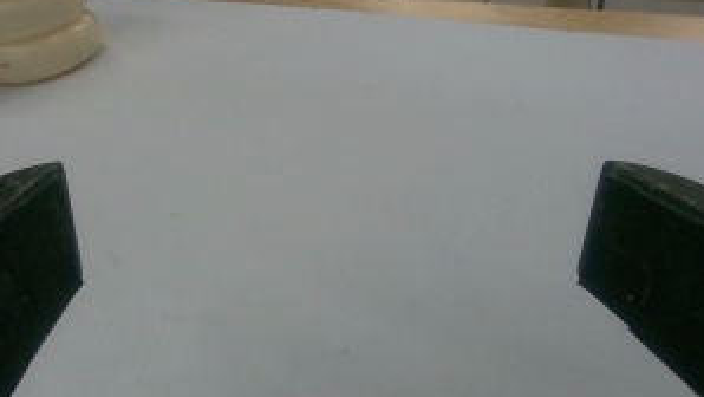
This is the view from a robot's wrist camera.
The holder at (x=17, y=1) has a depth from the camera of 32.8 centimeters.
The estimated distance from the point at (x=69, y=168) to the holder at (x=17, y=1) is 15.5 centimeters.
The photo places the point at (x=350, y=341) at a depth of 17.1 centimeters.
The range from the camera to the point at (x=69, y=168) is 26.7 centimeters.
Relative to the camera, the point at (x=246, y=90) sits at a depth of 32.5 centimeters.
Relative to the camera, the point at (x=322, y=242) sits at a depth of 21.0 centimeters.
